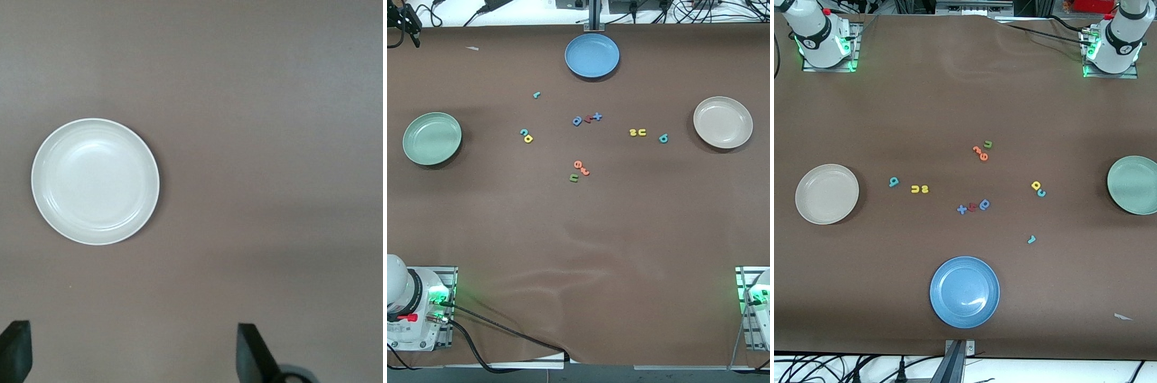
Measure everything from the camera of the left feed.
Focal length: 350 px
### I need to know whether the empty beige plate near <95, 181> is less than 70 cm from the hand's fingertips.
yes

